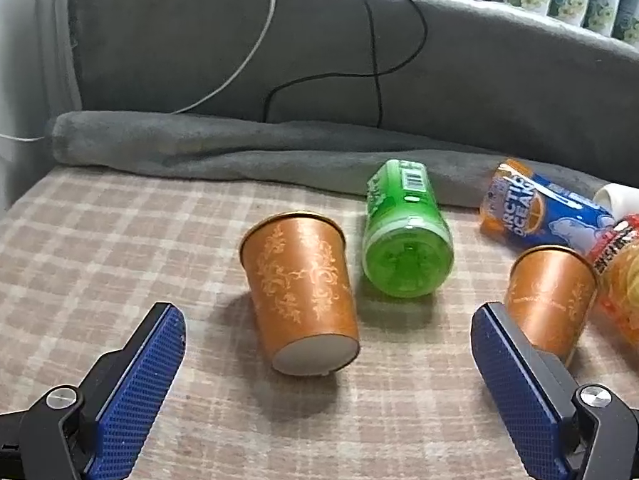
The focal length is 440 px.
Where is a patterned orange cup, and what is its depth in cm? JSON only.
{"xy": [291, 255], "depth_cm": 25.3}
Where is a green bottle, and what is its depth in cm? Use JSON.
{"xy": [406, 258], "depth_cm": 29.9}
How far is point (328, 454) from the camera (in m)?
0.203
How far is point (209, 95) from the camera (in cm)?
43.6
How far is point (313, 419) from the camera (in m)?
0.222
